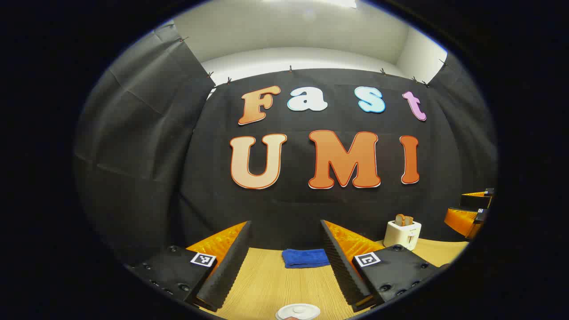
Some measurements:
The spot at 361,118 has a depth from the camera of 68.4 centimetres.
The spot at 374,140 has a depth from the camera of 63.9 centimetres.
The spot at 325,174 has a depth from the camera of 65.7 centimetres.
